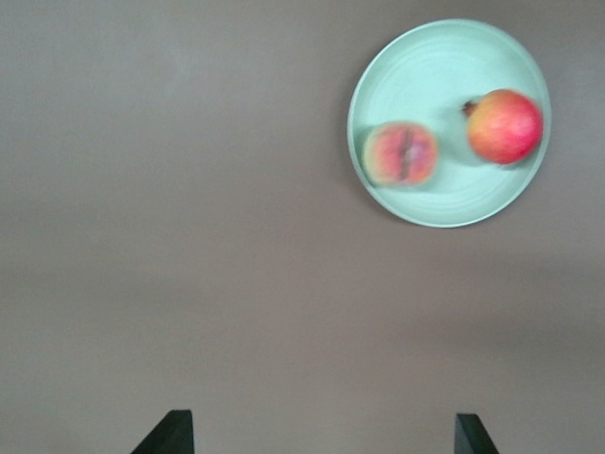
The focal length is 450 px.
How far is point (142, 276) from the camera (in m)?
0.583
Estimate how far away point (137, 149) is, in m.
0.541
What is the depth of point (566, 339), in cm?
58.6
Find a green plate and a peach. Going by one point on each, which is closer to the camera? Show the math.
Green plate: pixel (447, 66), depth ≈ 50.4 cm
Peach: pixel (400, 155), depth ≈ 43.4 cm
Comparison: 43.4 < 50.4
Closer: peach
